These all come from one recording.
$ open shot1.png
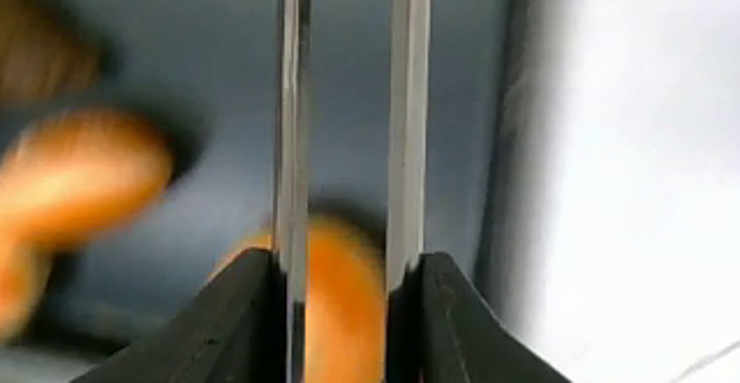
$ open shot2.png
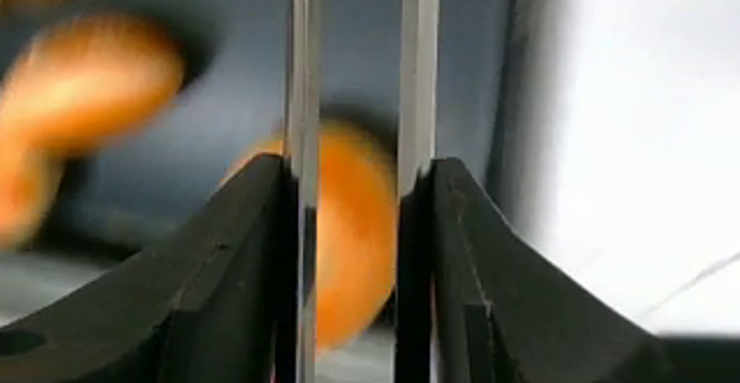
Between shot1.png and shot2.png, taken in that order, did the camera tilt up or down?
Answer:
down
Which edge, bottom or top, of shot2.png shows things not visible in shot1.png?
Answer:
bottom
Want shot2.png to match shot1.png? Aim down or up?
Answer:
up
